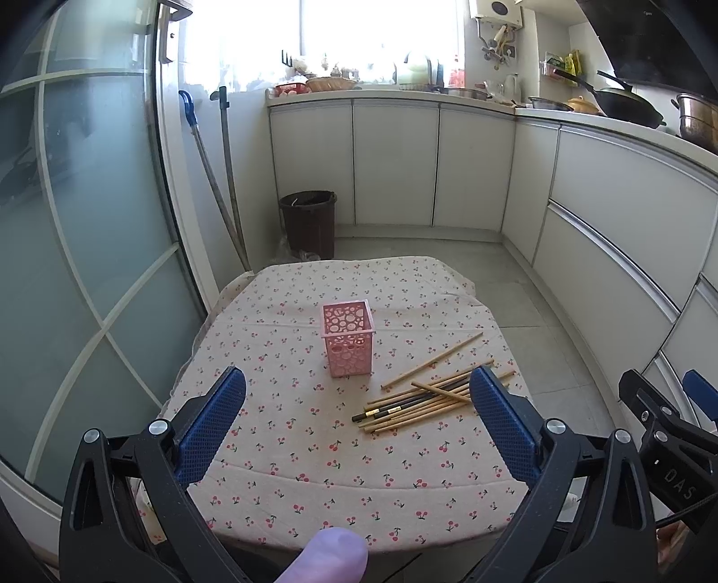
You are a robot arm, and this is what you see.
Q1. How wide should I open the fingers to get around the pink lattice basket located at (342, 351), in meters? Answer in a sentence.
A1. To fit around the pink lattice basket located at (342, 351), the fingers should spread 0.067 m.

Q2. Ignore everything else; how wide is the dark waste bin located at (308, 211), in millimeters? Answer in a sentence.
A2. The span of the dark waste bin located at (308, 211) from edge to edge is 218 mm.

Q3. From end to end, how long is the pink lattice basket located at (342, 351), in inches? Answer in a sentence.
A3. The longest visible dimension of the pink lattice basket located at (342, 351) is 4.7 in.

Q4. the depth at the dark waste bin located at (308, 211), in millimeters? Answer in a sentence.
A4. From the lens, the dark waste bin located at (308, 211) is about 1091 mm away.

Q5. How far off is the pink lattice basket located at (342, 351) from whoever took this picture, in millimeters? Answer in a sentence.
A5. In camera coordinates, the pink lattice basket located at (342, 351) has a depth of 403 mm.

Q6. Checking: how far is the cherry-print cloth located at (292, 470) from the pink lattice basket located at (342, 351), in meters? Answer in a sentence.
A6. The 3D distance between the cherry-print cloth located at (292, 470) and the pink lattice basket located at (342, 351) comes to 0.190 m.

